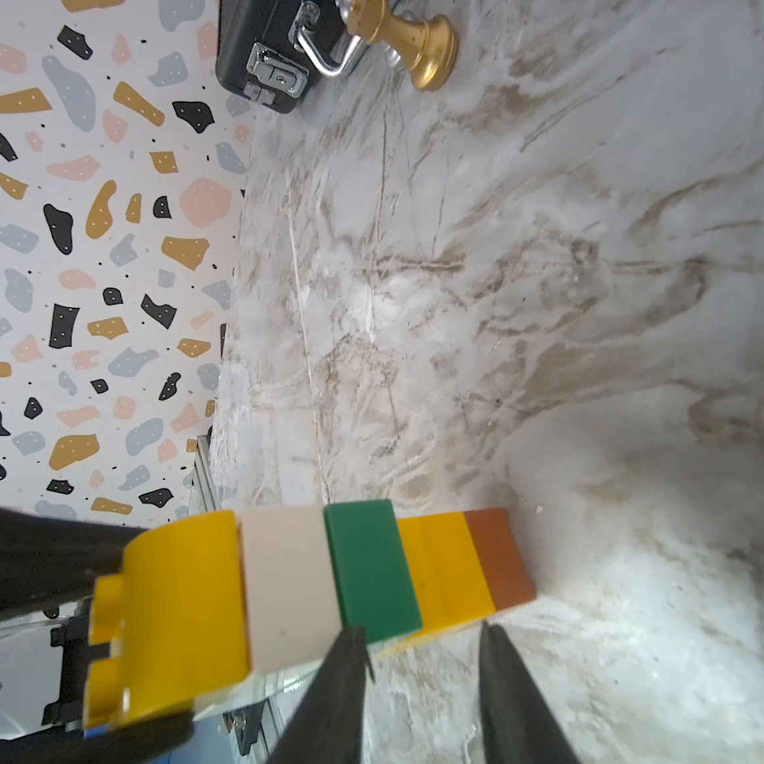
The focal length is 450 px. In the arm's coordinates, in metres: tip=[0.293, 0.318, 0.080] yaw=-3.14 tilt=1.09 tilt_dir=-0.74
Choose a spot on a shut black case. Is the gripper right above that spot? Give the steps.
Shut black case: at (265, 50)
Where the gripper would land: (603, 603)
Gap right in the picture ≈ -0.206 m
Gap up in the picture ≈ 0.312 m
Picture right, in the arm's axes = (cos(yaw), sin(yaw)) = (cos(-3.14), sin(-3.14)) = (-1.000, -0.002)
Picture up, in the arm's axes = (-sin(yaw), cos(yaw)) = (0.002, -1.000)
Move = gap right × picture right + gap up × picture up = -0.206 × (-1.000, -0.002) + 0.312 × (0.002, -1.000) = (0.207, -0.312) m
Goal = tip + move = (0.293, 0.318) + (0.207, -0.312) = (0.500, 0.006) m
Length of the move = √(0.207² + (-0.312)²) = 0.374 m
Lined up (within 0.02 m)? 0.374 ≥ 0.02, so no
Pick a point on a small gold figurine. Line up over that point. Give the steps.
Small gold figurine: at (410, 40)
Where the gripper would land: (603, 603)
Gap right in the picture ≈ -0.060 m
Gap up in the picture ≈ 0.213 m
Picture right, in the arm's axes = (cos(yaw), sin(yaw)) = (cos(-3.14), sin(-3.14)) = (-1.000, -0.002)
Picture up, in the arm's axes = (-sin(yaw), cos(yaw)) = (0.002, -1.000)
Move = gap right × picture right + gap up × picture up = -0.060 × (-1.000, -0.002) + 0.213 × (0.002, -1.000) = (0.060, -0.213) m
Goal = tip + move = (0.293, 0.318) + (0.060, -0.213) = (0.353, 0.105) m
Length of the move = √(0.060² + (-0.213)²) = 0.221 m
Lined up before the move (within 0.02 m)? 0.221 ≥ 0.02, so no
